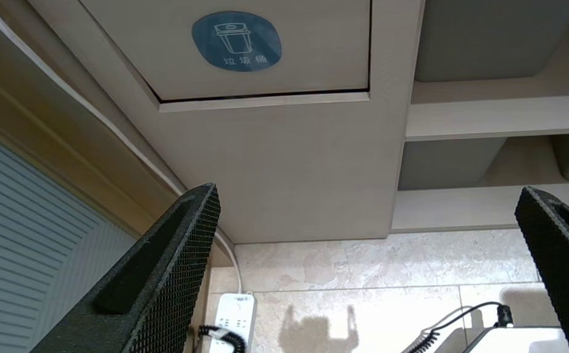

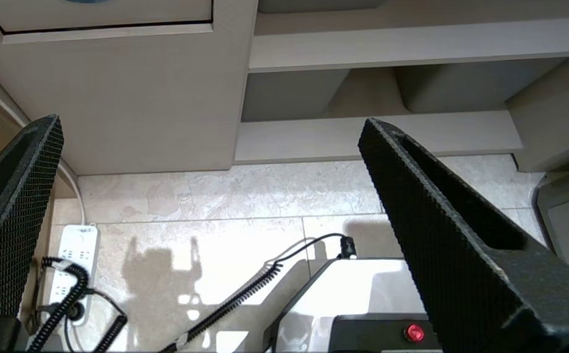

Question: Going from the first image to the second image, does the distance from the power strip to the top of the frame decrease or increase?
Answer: Decrease.

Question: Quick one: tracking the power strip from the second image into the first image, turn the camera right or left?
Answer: Right.

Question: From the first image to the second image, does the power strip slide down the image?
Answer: No.

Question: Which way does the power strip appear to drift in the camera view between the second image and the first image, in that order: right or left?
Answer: Right.

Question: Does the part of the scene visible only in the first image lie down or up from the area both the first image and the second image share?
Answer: Up.

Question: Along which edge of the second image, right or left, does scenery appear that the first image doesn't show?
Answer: Right.

